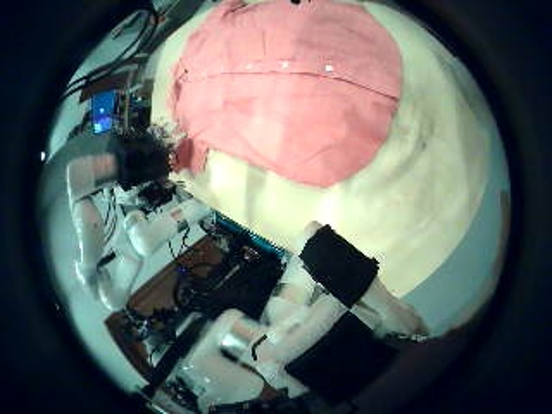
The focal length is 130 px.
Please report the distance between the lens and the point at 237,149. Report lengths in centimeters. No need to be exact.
26 centimetres

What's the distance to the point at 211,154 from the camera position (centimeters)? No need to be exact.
33 centimetres

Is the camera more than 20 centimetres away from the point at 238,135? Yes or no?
Yes

